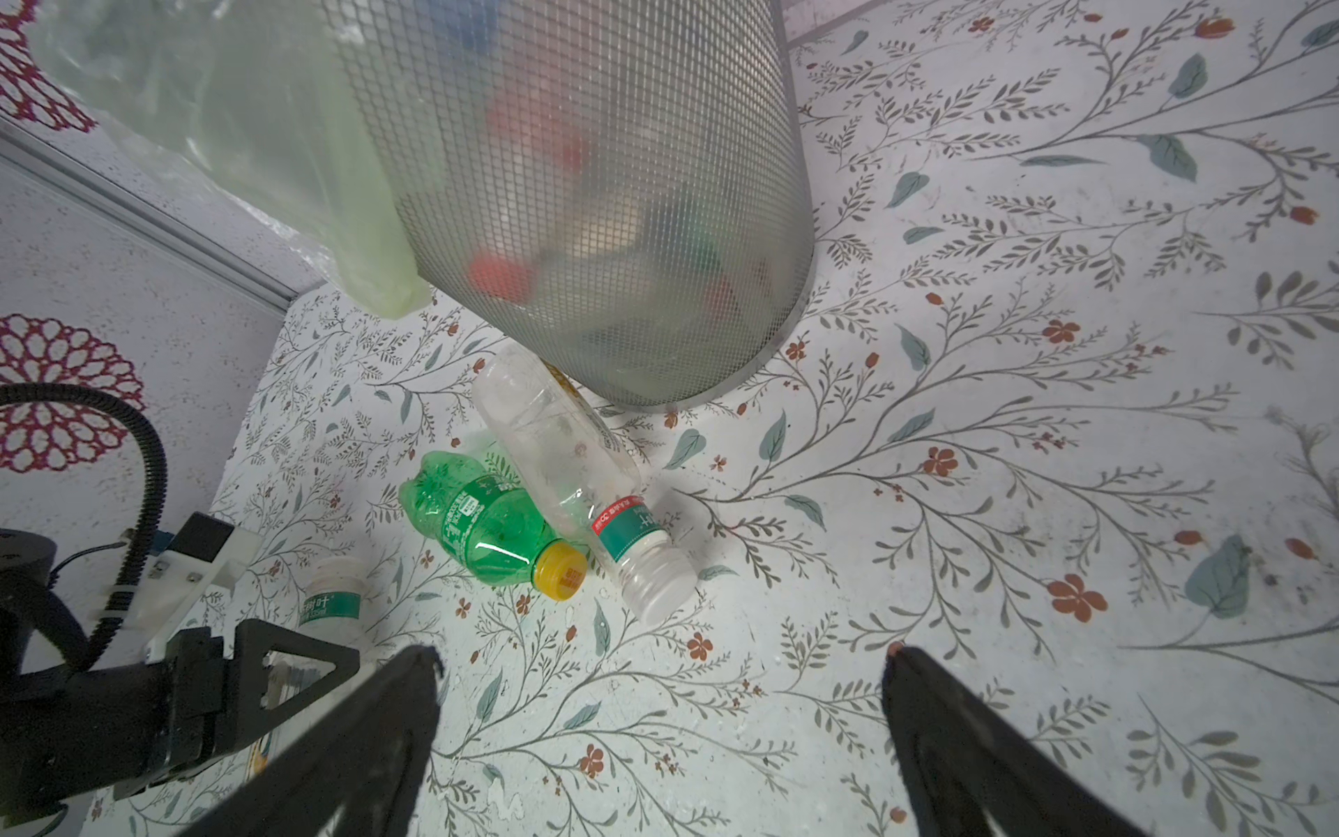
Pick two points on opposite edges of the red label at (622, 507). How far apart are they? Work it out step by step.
Actual size ~ 3.2 cm
Edges: (592, 528), (639, 497)
Apparent size = sqrt((639 - 592)**2 + (528 - 497)**2) = 56 px
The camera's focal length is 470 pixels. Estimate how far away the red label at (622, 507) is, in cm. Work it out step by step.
Depth = focal length * actual size / apparent size = 470 * 3.2 / 56 = 26.9 cm
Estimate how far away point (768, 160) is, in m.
0.22
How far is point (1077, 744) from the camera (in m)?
0.19
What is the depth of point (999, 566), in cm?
22.3
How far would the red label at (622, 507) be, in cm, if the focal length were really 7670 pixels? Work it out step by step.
Depth = focal length * actual size / apparent size = 7670 * 3.2 / 56 = 438.3 cm
